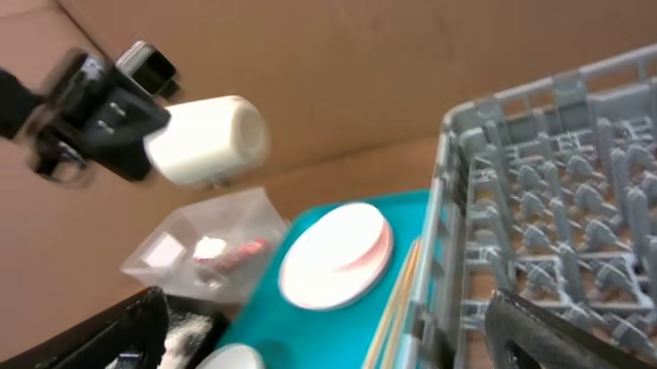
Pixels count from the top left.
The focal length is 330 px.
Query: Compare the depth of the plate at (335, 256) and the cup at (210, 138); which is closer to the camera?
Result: The cup sits closer.
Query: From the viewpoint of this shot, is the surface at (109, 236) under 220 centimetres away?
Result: Yes
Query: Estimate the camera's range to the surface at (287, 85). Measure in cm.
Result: Maybe 74.2 centimetres.
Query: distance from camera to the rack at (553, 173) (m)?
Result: Its depth is about 0.409 metres.
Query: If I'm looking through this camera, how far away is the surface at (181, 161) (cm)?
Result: The camera is 28.1 centimetres from the surface at (181, 161).
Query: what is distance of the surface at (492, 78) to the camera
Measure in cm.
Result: It's roughly 56.4 centimetres from the lens.
